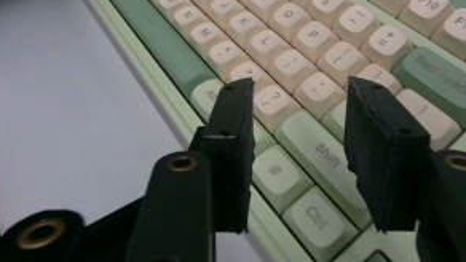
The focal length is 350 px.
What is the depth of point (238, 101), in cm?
8.8
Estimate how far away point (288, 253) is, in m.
0.122
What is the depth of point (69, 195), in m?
0.172
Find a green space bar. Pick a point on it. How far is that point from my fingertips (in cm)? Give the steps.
Where the fingertips would meet: at (298, 103), depth ~ 11.2 cm
Green space bar: at (187, 71), depth ~ 17.0 cm
Forward = object depth - fingertip depth = 17.0 - 11.2 = 5.8 cm
Right of the fingertips ~ -5.0 cm
Down from the fingertips ~ -1.2 cm
Distance = sqrt(forward**2 + right**2 + down**2) = sqrt(5.8**2 + (-5.0)**2 + (-1.2)**2) = 7.8 cm
